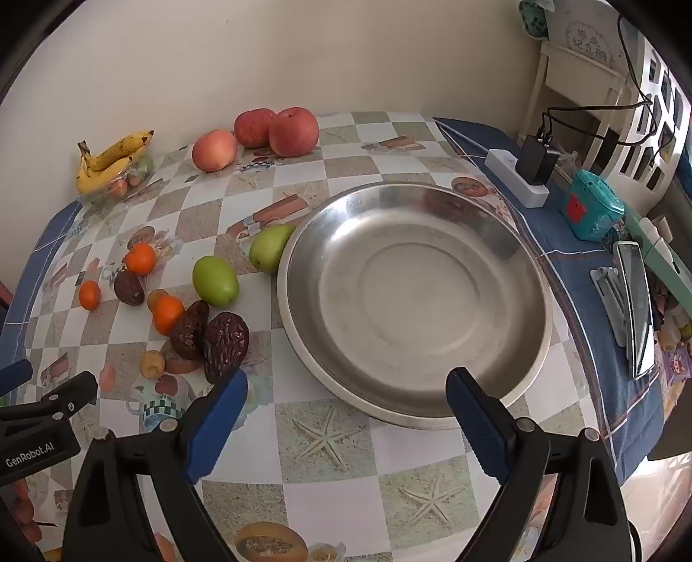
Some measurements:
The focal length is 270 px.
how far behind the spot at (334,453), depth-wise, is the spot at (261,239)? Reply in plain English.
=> Just about 57 mm.
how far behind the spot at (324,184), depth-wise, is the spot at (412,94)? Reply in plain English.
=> Just about 108 mm.
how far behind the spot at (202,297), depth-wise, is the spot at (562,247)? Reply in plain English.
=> Just about 45 mm.
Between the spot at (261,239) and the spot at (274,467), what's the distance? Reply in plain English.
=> roughly 181 mm
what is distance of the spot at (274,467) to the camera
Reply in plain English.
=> I'd say 153 mm.
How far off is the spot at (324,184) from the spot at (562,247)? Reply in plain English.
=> approx 309 mm
